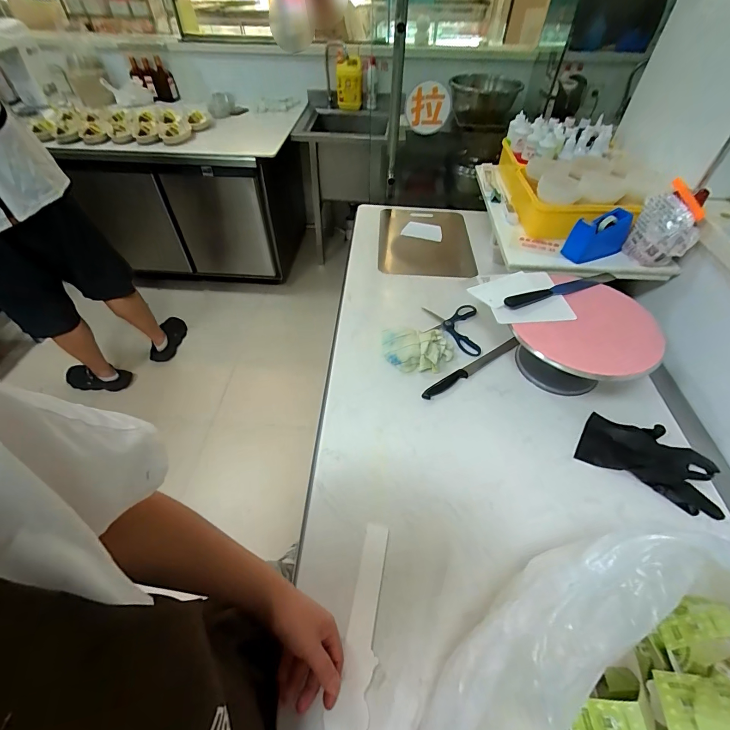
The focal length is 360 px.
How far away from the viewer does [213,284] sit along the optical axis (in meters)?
2.580

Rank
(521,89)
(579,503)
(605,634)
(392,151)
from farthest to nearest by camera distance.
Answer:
1. (521,89)
2. (392,151)
3. (579,503)
4. (605,634)

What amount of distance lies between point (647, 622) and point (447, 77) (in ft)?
7.839

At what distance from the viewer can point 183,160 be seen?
1844mm

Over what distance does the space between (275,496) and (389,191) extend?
1683 millimetres

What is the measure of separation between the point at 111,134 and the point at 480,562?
2.493 metres

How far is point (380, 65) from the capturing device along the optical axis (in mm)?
2077

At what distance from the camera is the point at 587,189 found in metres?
0.865

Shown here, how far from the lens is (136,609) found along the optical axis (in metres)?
0.217

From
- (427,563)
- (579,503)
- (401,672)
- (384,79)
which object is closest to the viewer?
(401,672)

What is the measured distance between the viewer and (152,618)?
0.740ft

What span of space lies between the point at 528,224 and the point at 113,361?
2.631 metres

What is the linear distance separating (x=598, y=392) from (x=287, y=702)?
75.9cm

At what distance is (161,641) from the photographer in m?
0.231

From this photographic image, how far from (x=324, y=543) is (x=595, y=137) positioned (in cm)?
121.9

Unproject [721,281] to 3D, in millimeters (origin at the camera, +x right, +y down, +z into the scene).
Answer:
(712, -166, 722)

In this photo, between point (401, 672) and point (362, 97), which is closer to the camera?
point (401, 672)

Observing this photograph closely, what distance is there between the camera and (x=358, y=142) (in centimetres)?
196.2

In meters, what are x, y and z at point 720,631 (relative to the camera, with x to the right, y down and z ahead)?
(0.315, 0.236, 0.321)

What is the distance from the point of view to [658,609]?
325mm

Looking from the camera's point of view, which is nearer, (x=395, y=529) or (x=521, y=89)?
(x=395, y=529)

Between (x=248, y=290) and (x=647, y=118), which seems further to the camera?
(x=248, y=290)

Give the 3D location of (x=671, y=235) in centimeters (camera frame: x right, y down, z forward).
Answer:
(65.0, -27.5, 76.7)
